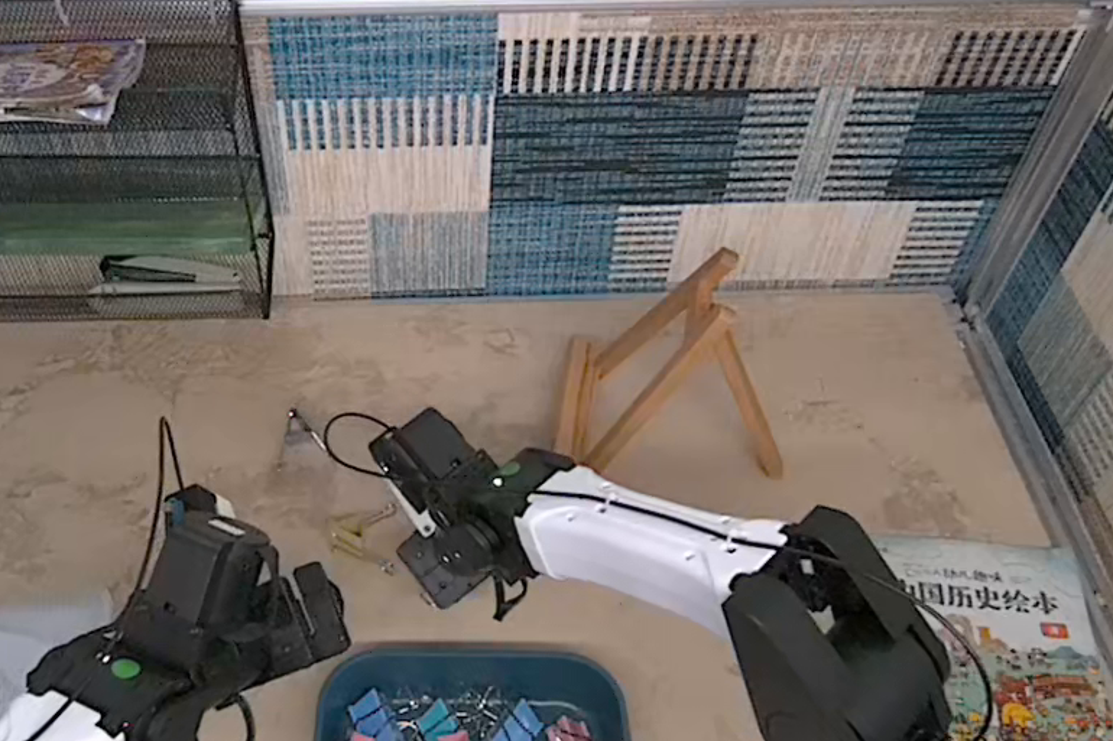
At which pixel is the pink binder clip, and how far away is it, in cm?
(571, 737), 88.2 cm
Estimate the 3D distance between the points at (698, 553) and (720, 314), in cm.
31.9
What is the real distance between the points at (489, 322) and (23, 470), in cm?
51.2
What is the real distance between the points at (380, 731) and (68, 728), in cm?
38.0
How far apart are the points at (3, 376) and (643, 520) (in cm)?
78.4
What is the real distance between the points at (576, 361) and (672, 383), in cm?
18.3
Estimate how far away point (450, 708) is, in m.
0.911
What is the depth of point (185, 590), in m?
0.641
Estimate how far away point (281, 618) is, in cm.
75.6
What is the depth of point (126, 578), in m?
1.014
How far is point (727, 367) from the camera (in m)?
0.963
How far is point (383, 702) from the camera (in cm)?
90.7
